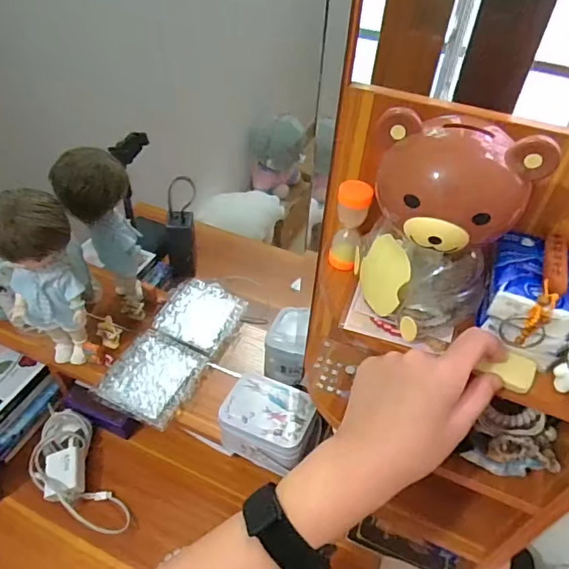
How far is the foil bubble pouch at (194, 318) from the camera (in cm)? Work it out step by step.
Opposite edges: (170, 295), (233, 334)
Real size ≈ 11.1 cm
Size in the image = √((233 − 170)² + (334 − 295)²) = 74 px
Focal length ≈ 470 px
Distance = focal length × real size ÷ size in the image = 470 × 11.1 ÷ 74 = 70.5 cm
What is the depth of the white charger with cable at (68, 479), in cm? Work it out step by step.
Opposite edges: (54, 410), (110, 535)
Real size ≈ 18.7 cm
Size in the image = √((110 − 54)² + (535 − 410)²) = 137 px
Distance = focal length × real size ÷ size in the image = 470 × 18.7 ÷ 137 = 64.2 cm
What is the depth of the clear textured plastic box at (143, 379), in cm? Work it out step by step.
Opposite edges: (173, 339), (127, 415)
Real size ≈ 11.8 cm
Size in the image = √((173 − 127)² + (415 − 339)²) = 89 px
Distance = focal length × real size ÷ size in the image = 470 × 11.8 ÷ 89 = 62.3 cm
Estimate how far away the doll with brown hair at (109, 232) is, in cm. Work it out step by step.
Opposite edges: (53, 163), (144, 316)
Real size ≈ 24.4 cm
Size in the image = √((144 − 53)² + (316 − 163)²) = 178 px
Distance = focal length × real size ÷ size in the image = 470 × 24.4 ÷ 178 = 64.4 cm
